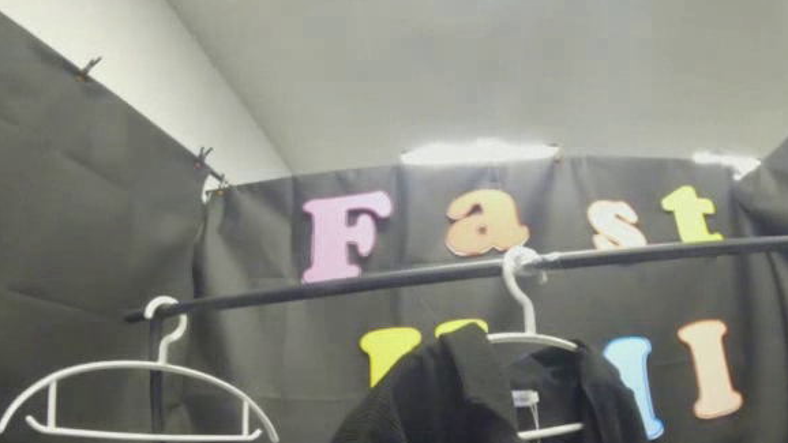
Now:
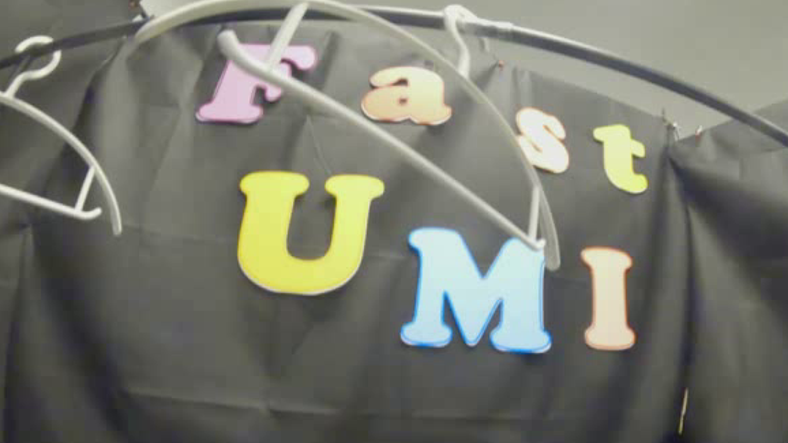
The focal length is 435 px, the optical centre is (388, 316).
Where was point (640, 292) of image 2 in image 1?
[739, 352]
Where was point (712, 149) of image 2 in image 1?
[773, 183]
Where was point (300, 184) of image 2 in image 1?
[413, 337]
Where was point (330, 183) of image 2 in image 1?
[439, 330]
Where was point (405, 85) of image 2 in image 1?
[480, 211]
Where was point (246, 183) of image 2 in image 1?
[365, 342]
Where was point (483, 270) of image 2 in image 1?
hidden
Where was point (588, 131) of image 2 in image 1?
[656, 204]
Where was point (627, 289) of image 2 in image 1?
[727, 354]
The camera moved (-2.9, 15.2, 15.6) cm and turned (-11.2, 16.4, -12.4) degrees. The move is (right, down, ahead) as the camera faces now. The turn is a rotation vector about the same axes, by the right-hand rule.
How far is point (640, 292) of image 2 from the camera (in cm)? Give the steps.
Same point in image 1: (739, 352)
Lens distortion: too large to triangulate
Depth ≈ 92.0 cm
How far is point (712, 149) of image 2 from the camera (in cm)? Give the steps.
Same point in image 1: (773, 183)
Lens distortion: too large to triangulate
Depth ≈ 101.5 cm
